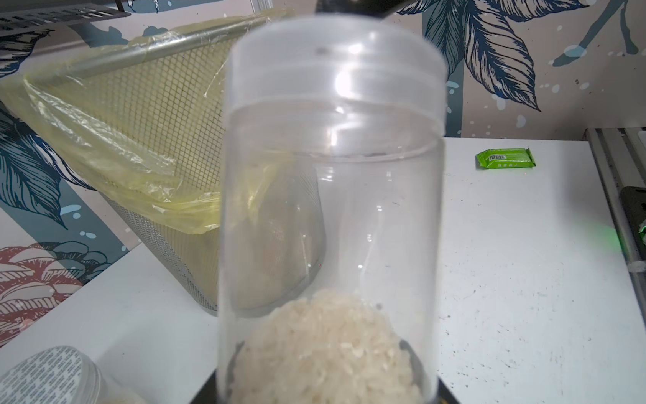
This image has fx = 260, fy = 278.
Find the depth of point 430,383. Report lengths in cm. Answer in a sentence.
Seen from the camera, point 430,383 lies at a depth of 7.6cm.
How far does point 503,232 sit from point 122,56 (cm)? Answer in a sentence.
The direct distance between point 122,56 and point 503,232 works out to 43.2cm.
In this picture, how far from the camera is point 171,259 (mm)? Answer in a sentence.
The depth of point 171,259 is 276mm.
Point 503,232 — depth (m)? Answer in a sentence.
From where the picture was taken, point 503,232 is about 0.351m away.
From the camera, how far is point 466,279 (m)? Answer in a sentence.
From the lens, point 466,279 is about 0.308m away.
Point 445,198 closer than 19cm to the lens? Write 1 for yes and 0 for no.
0
